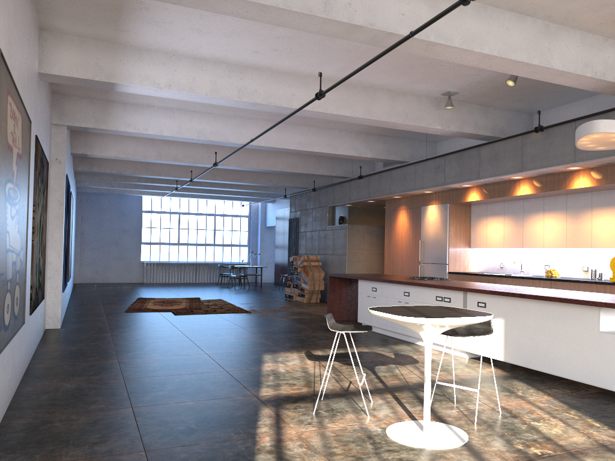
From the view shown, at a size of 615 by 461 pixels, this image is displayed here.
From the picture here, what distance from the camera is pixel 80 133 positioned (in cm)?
1177

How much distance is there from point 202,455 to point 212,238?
20.2 m

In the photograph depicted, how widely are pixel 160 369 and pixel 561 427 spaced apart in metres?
4.23

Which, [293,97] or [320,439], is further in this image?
[293,97]

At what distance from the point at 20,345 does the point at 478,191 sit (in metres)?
7.86

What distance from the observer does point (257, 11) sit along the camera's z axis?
15.1 feet

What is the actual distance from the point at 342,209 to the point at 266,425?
10.6 m

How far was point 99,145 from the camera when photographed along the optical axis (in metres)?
11.9

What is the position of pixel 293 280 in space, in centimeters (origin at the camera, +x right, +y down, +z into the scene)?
(-107, 110, 1542)

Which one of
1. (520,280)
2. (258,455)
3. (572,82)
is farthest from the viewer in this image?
(520,280)

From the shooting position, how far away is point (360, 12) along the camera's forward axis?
4.86 m

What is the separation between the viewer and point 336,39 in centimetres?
643

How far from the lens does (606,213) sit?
821 cm

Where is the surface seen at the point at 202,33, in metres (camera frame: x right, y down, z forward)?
(-1.52, -2.49, 6.35)

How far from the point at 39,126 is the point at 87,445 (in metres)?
4.57

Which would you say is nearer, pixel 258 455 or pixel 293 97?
pixel 258 455

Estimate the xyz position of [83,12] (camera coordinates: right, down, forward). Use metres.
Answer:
(-2.71, -2.52, 5.85)

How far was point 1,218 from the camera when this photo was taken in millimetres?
3858

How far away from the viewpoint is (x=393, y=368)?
6433 millimetres

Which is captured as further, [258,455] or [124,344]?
[124,344]

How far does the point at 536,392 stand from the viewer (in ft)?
17.8

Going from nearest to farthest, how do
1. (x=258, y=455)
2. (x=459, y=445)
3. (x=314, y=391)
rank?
(x=258, y=455) → (x=459, y=445) → (x=314, y=391)

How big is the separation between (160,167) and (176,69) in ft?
28.4
